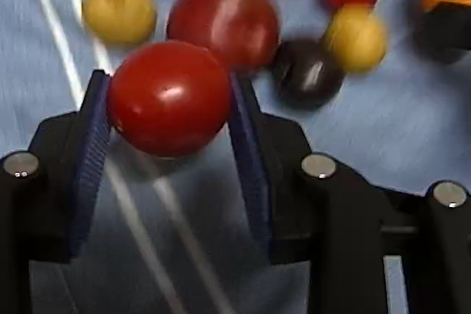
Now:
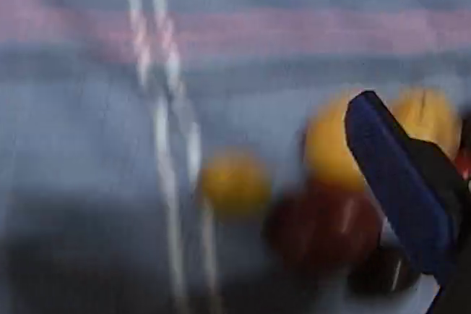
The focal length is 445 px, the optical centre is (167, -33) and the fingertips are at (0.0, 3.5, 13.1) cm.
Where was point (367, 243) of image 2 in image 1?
[268, 40]
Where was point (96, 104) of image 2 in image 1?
out of view
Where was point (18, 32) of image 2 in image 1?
out of view
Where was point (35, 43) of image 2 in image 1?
out of view
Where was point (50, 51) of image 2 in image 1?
out of view
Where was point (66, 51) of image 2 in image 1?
out of view
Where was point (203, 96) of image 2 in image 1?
out of view
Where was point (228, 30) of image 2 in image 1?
out of view
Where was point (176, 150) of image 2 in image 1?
out of view
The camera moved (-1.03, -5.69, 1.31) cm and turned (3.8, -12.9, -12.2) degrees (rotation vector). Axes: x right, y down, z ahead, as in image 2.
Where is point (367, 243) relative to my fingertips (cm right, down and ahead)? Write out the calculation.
In image 1: (268, 40)
Lens distortion: too large to triangulate
Depth by eye ~ 12.2 cm
Right of the camera ~ 7.0 cm
Down from the camera ~ 9.6 cm
Offset = (right, down, depth) - fingertips = (7.0, 9.6, 12.2) - (0.0, 3.5, 13.1) = (7.0, 6.1, -0.9) cm
Between the fingers? no
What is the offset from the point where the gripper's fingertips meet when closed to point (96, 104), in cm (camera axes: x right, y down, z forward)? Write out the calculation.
In image 1: out of view, so can't triangulate
Depth by eye ~ 18.1 cm
Right of the camera ~ -3.0 cm
Down from the camera ~ 5.8 cm
Offset = (right, down, depth) - fingertips = (-3.0, 5.8, 18.1) - (0.0, 3.5, 13.1) = (-3.0, 2.3, 5.0) cm
Between the fingers? no
